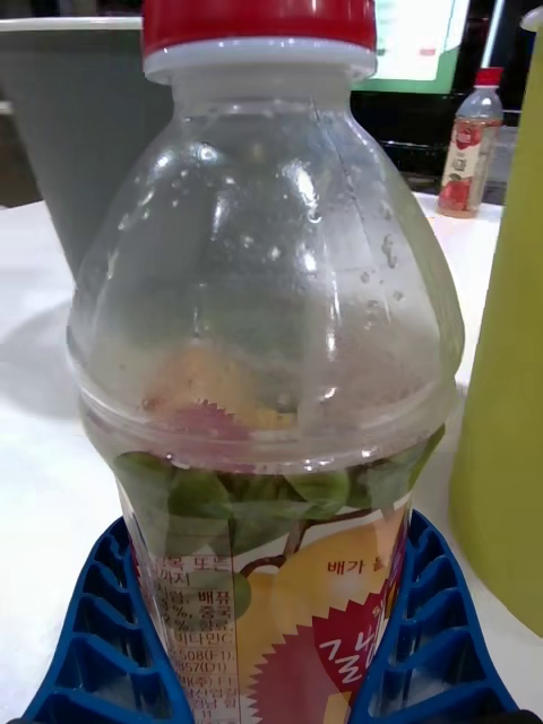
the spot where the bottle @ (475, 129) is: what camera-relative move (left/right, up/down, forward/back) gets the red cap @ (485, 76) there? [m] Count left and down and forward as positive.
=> +0.004, +0.067, +0.025
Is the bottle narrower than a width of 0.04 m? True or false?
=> False.
